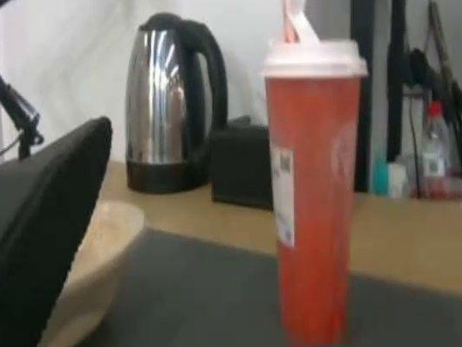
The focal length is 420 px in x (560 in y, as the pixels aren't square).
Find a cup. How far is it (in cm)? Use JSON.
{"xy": [313, 77], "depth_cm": 29.4}
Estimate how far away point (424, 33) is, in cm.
254.1
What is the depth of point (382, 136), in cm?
121.3
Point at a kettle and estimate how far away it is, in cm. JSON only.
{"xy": [167, 133], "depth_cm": 73.0}
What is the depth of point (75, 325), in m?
0.33
